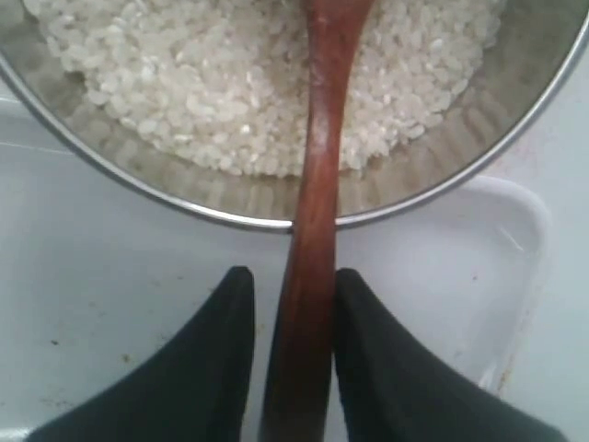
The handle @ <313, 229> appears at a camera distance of 99 mm.
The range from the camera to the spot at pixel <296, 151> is 127 mm.
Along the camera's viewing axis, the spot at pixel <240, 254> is 173 mm out.
